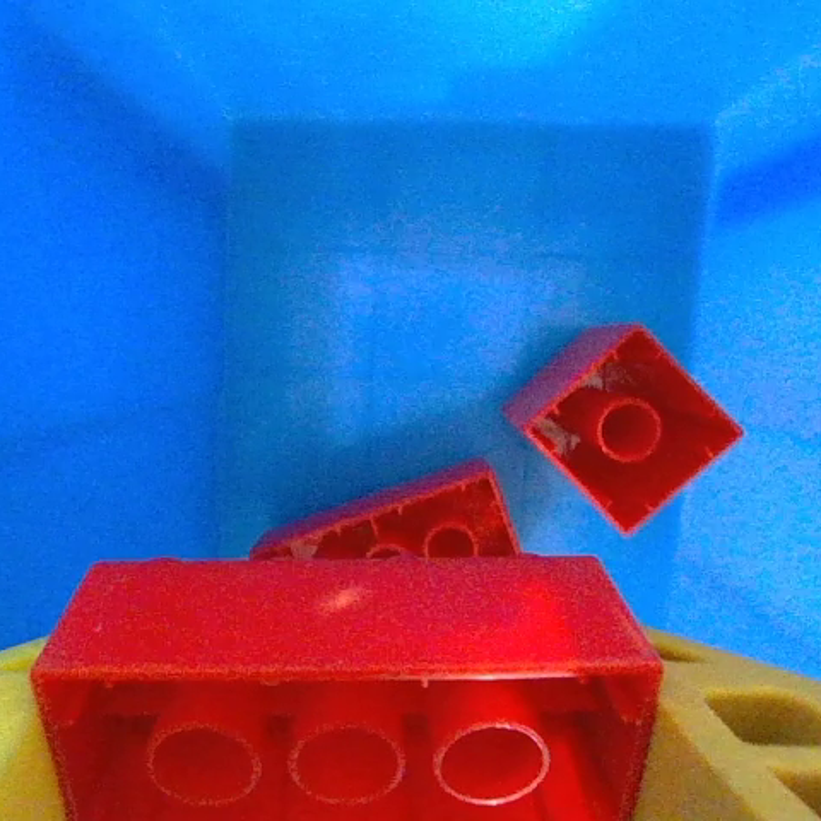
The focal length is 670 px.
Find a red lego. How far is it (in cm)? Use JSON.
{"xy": [616, 414], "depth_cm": 14.8}
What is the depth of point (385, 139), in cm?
17.3
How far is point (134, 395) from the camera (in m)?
0.132
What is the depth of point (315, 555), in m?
0.172
